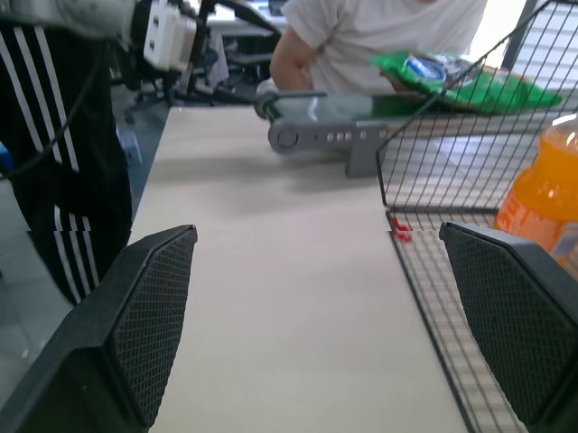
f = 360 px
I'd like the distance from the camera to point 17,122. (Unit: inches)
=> 22.2 inches
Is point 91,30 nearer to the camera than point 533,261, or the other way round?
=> point 533,261
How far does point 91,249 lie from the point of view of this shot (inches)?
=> 30.7 inches
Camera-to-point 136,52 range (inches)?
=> 14.3 inches
